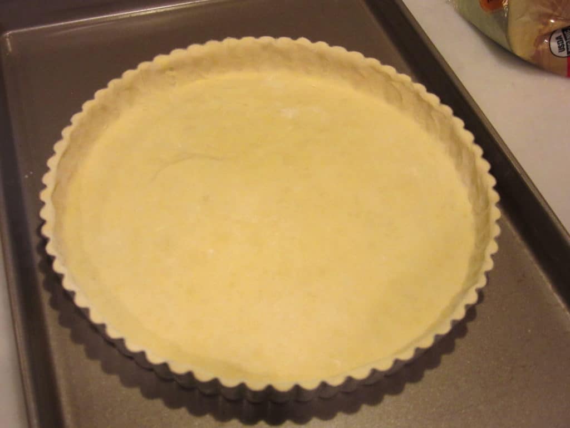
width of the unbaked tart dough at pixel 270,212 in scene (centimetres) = 25.3
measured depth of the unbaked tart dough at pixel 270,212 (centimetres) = 47.0
